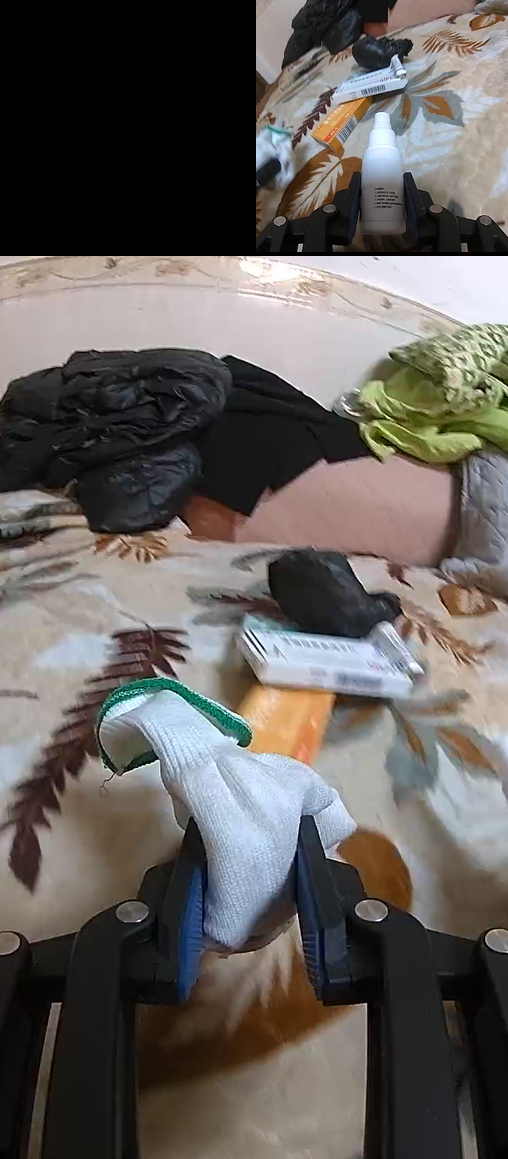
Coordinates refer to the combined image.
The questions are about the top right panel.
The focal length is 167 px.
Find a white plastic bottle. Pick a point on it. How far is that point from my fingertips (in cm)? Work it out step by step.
Where the fingertips would meet: at (381, 179), depth ≈ 12.9 cm
White plastic bottle: at (382, 177), depth ≈ 10.2 cm
Forward = object depth - fingertip depth = 10.2 - 12.9 = -2.7 cm
Right of the fingertips ≈ 0.0 cm
Down from the fingertips ≈ -0.9 cm
Straight-line distance = sqrt(forward^2 + right^2 + down^2) = sqrt((-2.7)^2 + 0.0^2 + (-0.9)^2) = 2.8 cm
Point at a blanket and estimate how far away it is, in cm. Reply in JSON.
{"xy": [492, 136], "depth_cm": 14.4}
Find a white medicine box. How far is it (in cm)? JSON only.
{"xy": [369, 87], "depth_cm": 23.6}
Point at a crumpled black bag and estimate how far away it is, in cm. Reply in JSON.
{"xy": [380, 50], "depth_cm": 24.7}
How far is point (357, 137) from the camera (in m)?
0.23
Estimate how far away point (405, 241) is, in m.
0.12
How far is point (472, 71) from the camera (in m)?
0.21
